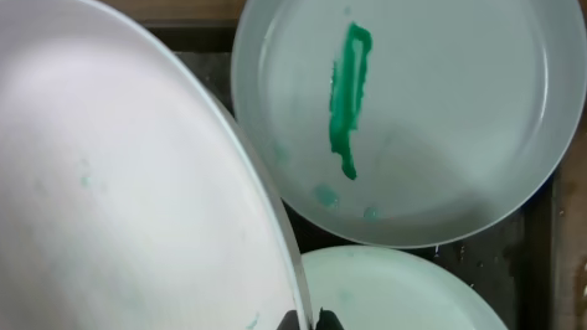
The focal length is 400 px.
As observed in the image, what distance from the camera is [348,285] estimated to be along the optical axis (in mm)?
230

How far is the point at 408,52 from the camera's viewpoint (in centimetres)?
23.3

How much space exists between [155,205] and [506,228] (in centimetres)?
20.2

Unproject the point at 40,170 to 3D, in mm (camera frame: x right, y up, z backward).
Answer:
(-84, -2, -136)

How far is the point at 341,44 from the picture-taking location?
0.24m

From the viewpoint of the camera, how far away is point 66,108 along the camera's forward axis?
12.8cm

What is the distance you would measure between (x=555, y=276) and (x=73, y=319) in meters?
0.24

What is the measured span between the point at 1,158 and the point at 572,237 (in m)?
0.28

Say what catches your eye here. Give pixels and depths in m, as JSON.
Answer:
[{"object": "white plate", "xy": [104, 209], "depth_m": 0.127}, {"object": "tray", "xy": [535, 276], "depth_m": 0.225}, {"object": "pale blue plate", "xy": [413, 97], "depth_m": 0.233}]

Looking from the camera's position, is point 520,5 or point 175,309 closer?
point 175,309

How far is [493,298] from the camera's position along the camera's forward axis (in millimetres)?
228

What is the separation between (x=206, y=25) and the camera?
0.852 feet

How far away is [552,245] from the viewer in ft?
0.74

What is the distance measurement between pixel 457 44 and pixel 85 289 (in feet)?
0.72

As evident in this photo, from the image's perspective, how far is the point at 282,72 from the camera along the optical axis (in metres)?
0.24

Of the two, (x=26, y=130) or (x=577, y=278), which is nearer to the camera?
(x=26, y=130)

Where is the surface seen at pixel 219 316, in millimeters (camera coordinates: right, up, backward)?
(-20, -42, -109)

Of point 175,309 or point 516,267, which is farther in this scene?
point 516,267
